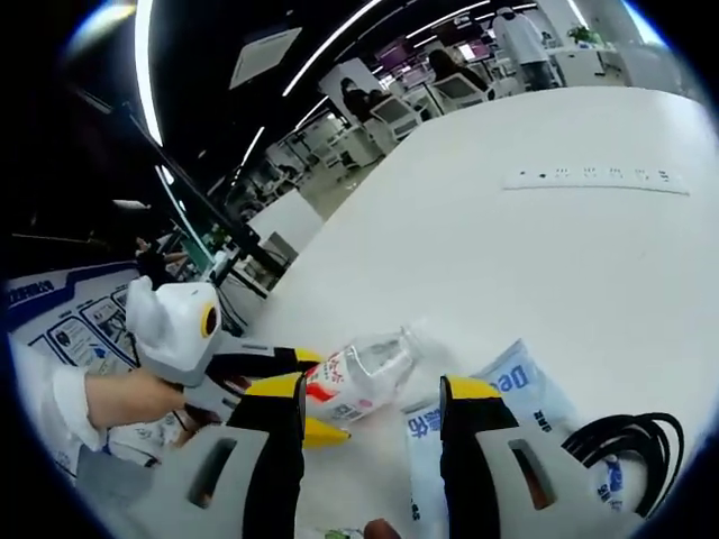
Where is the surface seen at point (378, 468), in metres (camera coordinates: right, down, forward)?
(0.006, 0.158, 0.141)

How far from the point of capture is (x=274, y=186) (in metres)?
4.77

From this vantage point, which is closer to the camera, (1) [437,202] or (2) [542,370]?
(2) [542,370]

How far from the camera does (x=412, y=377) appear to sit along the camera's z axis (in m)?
0.19

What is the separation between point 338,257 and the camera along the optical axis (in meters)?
0.43

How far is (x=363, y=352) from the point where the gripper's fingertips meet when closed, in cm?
4.8

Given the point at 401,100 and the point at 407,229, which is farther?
the point at 401,100

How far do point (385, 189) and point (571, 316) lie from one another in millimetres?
467

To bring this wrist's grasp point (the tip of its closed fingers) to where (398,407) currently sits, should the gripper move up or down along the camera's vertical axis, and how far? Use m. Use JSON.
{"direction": "down", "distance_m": 0.058}

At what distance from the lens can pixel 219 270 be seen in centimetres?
39.2

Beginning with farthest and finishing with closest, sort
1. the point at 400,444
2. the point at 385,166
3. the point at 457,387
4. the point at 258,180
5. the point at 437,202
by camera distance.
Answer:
1. the point at 258,180
2. the point at 385,166
3. the point at 437,202
4. the point at 400,444
5. the point at 457,387

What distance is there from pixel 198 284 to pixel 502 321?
0.25 meters

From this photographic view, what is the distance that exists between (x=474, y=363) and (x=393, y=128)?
118.12 inches

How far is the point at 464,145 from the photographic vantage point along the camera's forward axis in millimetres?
441

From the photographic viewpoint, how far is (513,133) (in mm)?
352

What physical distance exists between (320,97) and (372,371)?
19.539ft

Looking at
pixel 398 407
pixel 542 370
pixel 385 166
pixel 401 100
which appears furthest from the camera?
pixel 401 100

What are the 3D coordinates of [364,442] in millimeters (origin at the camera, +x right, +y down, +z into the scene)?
(-5, 147, 165)

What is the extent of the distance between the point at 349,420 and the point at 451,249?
0.21 meters

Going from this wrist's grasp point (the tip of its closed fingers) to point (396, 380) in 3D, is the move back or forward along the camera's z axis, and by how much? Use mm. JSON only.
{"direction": "forward", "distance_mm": 37}

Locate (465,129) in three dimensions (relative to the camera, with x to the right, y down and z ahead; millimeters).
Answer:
(253, -380, 505)

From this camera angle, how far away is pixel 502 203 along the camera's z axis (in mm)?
256

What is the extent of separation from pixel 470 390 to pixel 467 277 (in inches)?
6.30

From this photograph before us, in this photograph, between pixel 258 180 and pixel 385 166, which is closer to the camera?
pixel 385 166

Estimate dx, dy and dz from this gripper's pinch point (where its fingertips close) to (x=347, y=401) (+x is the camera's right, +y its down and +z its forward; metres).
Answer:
(-0.028, 0.041, 0.030)

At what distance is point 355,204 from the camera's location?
1.856ft

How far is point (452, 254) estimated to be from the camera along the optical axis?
25.8 cm
